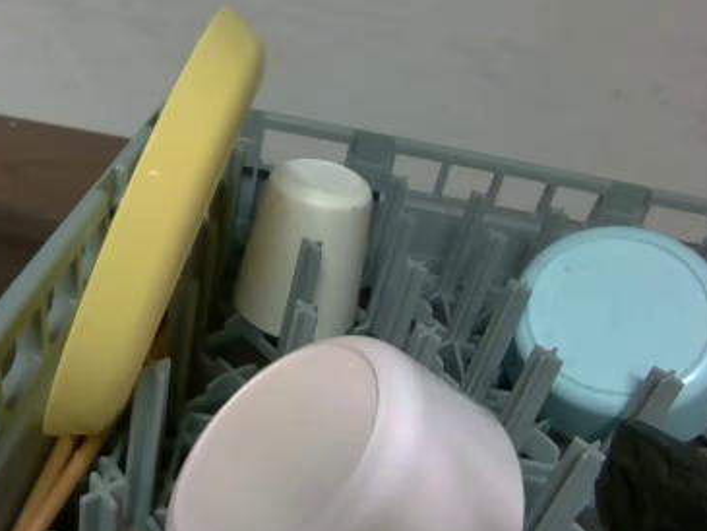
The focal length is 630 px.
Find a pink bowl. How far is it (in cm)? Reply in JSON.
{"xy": [345, 468], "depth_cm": 16.9}
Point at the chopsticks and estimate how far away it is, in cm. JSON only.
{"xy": [49, 487], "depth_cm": 24.5}
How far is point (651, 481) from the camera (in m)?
0.08
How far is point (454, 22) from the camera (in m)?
0.55
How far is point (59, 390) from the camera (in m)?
0.19
